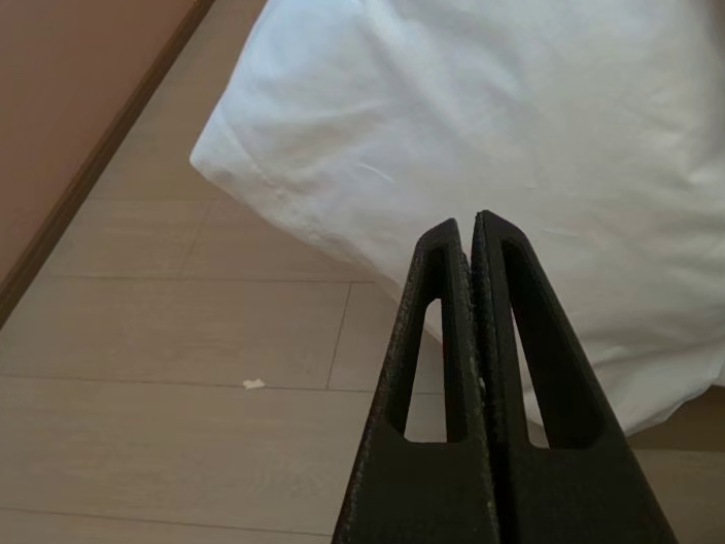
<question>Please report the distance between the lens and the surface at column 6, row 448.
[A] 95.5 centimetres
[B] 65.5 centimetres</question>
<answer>[A]</answer>
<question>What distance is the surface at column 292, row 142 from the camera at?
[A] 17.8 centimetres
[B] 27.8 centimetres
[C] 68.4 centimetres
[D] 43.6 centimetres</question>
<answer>[D]</answer>
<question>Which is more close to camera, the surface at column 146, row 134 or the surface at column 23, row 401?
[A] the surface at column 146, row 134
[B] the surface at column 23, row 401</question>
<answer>[B]</answer>
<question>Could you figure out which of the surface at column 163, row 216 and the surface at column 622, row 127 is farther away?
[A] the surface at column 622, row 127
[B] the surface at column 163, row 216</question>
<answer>[B]</answer>
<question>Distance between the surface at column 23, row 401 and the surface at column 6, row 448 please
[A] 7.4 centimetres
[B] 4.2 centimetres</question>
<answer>[A]</answer>
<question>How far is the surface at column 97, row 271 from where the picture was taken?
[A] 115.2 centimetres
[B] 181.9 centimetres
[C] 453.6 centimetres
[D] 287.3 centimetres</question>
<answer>[A]</answer>
